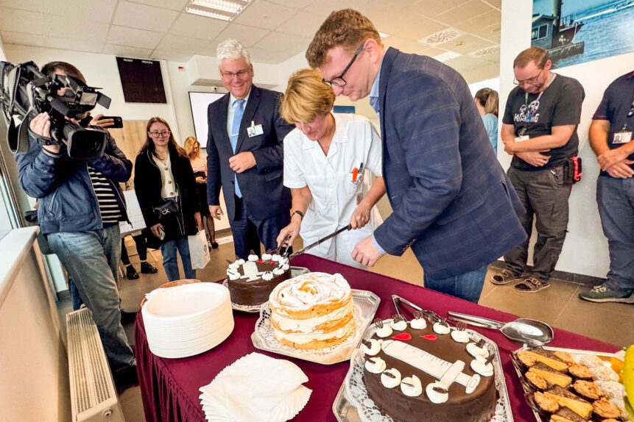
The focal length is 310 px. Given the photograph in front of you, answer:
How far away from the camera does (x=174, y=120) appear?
5.71 m

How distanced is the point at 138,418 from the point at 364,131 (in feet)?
6.54

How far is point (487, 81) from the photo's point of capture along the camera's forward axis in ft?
30.2

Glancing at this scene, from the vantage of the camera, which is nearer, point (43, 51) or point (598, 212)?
point (598, 212)

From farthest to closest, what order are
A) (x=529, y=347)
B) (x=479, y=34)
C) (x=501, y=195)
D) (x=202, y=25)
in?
(x=479, y=34)
(x=202, y=25)
(x=501, y=195)
(x=529, y=347)

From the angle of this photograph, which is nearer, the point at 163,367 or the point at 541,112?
the point at 163,367

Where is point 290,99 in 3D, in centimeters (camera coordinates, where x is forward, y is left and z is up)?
(144, 12, 50)

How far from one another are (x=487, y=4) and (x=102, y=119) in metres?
5.49

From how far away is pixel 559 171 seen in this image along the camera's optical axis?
8.94ft

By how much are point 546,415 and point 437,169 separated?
631 millimetres

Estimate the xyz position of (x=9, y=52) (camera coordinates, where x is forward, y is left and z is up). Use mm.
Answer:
(4268, 4339, 2234)

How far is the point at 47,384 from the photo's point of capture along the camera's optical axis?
1.21 metres

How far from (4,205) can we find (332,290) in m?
1.82

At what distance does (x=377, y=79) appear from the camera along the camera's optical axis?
3.68 ft

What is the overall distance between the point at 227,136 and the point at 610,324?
299 centimetres

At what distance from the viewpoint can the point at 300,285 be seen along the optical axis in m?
0.87

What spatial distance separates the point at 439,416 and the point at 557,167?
2923mm

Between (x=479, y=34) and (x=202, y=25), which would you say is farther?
(x=479, y=34)

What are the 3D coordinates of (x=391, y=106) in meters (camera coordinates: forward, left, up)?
(1.03, -0.23, 0.33)

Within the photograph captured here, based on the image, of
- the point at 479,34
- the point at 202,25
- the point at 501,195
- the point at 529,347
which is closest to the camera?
the point at 529,347

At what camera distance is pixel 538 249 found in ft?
9.73

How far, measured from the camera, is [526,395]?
0.60 metres

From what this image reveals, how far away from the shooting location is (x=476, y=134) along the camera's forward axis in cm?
112
